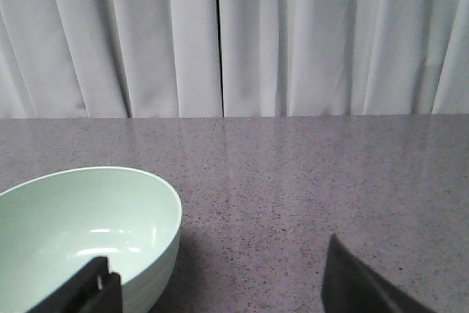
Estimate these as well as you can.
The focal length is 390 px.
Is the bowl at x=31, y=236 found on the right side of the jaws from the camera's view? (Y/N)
N
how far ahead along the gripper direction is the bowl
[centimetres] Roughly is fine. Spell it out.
Twenty-six centimetres
